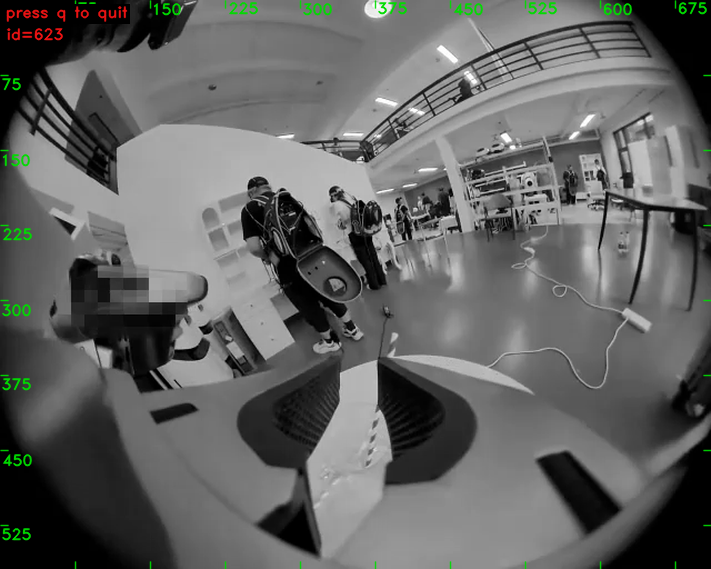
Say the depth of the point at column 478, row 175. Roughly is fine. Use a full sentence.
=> From the viewpoint of this photo, the point at column 478, row 175 is 10 feet away.
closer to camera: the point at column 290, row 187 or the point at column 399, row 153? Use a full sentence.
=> In this photo, of the point at column 290, row 187 and the point at column 399, row 153, the one closer to the camera is the point at column 290, row 187.
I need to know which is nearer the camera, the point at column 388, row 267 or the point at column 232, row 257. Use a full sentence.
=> Of the two, the point at column 388, row 267 and the point at column 232, row 257, the one nearest the camera is the point at column 232, row 257.
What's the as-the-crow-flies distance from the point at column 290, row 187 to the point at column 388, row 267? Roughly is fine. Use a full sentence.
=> The point at column 388, row 267 lies at a distance from the point at column 290, row 187 of about 8 feet.
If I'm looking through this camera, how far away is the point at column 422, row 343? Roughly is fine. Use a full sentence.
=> The camera is separated from the point at column 422, row 343 by 4 feet.
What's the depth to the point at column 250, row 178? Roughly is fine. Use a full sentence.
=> The camera is separated from the point at column 250, row 178 by 6 feet.
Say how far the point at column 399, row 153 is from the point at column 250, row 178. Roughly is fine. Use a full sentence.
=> Measured in 3D, the distance from the point at column 399, row 153 to the point at column 250, row 178 is 13 feet.
